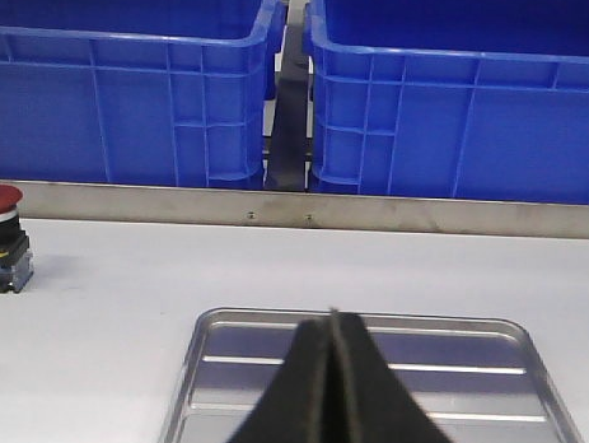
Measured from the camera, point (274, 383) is nine centimetres away.
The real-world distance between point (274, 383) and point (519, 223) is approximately fifty-three centimetres.
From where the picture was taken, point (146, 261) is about fifty-four centimetres away.
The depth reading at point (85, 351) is forty-three centimetres.
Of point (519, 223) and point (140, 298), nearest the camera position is point (140, 298).
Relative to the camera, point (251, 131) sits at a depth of fifty-seven centimetres.
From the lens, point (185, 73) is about fifty-three centimetres away.
